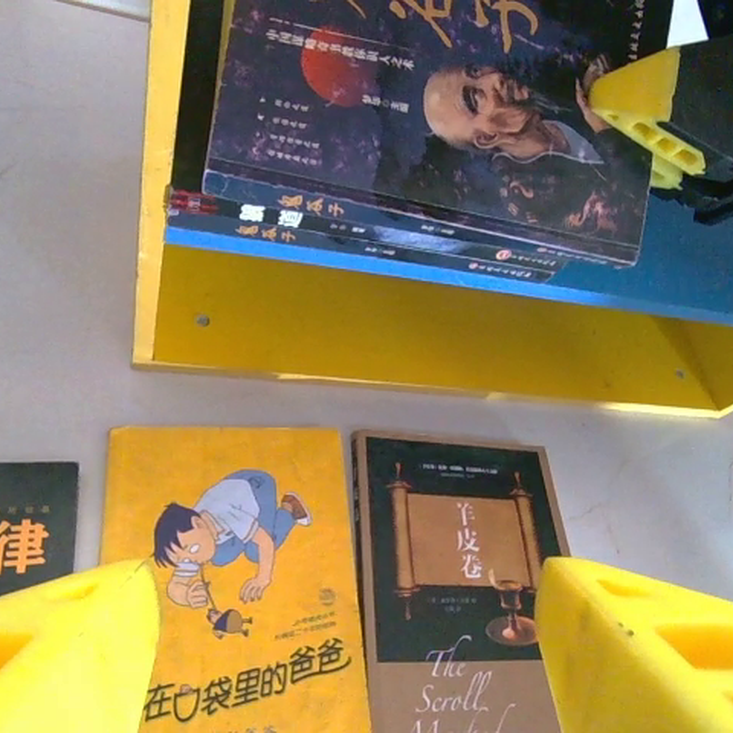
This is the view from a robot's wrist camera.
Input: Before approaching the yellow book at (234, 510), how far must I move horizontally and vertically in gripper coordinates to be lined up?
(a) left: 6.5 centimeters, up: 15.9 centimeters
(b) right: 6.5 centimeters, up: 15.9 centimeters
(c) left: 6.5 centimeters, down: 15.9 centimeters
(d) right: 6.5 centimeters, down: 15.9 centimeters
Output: c
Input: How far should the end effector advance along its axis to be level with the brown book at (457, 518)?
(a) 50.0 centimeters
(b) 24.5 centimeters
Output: b
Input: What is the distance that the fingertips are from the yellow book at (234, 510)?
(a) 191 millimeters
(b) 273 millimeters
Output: b
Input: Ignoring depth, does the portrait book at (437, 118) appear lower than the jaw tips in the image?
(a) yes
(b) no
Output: b
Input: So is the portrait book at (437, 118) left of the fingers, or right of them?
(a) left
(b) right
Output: b
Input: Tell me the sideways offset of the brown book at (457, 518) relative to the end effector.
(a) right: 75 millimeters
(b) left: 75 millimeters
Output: a
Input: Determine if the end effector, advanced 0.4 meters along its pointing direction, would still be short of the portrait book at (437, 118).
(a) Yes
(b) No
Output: b
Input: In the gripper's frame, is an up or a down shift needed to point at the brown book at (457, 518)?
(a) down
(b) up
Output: a
